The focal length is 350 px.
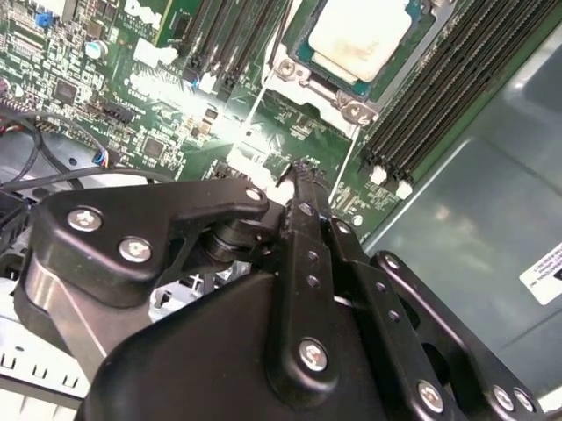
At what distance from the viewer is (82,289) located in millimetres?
66

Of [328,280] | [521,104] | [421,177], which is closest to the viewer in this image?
[328,280]

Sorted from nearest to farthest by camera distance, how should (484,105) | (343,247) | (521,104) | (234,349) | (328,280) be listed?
(234,349)
(328,280)
(343,247)
(521,104)
(484,105)

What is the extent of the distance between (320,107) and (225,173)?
77 mm

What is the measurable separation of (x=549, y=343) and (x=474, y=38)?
0.508ft

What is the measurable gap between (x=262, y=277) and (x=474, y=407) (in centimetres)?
5.8

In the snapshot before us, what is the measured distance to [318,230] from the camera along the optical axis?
0.119 metres

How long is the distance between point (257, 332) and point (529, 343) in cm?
11.7

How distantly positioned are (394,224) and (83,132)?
0.701 ft

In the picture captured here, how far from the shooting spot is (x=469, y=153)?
0.673 ft

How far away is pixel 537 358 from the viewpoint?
123 millimetres

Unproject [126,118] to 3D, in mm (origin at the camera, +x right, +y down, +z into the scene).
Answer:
(-94, -56, 214)

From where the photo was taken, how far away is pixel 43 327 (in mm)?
74

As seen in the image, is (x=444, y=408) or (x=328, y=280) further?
(x=328, y=280)

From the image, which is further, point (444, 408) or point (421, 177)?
point (421, 177)

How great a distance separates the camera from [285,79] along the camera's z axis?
194 mm

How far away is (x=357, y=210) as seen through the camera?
0.247 metres

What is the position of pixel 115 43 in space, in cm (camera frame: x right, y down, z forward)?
(-9.1, -9.2, 19.2)

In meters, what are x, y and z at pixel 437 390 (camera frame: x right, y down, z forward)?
(0.031, 0.036, 0.068)

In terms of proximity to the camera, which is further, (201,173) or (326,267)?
(201,173)

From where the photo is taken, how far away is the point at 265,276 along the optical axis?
0.283 feet

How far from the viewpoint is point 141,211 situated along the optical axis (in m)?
0.081

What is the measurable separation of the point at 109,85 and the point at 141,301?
0.178 metres
